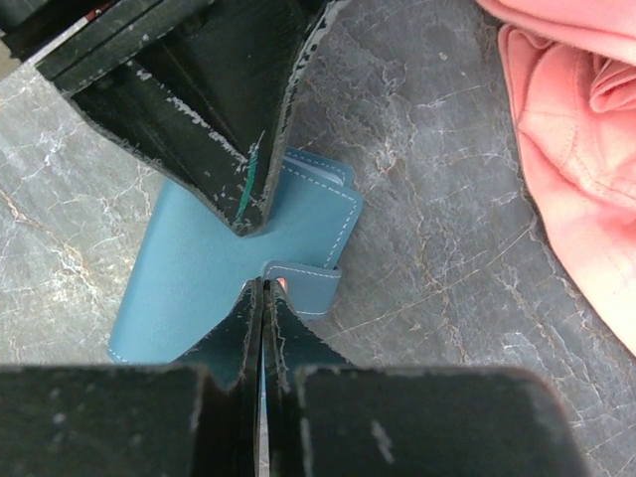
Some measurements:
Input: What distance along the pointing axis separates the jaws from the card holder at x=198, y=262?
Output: around 0.019 metres
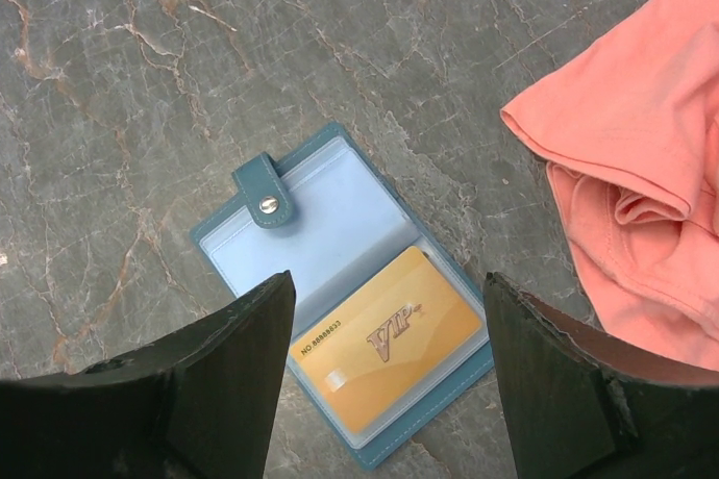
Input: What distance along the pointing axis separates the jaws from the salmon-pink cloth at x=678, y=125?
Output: around 0.093 metres
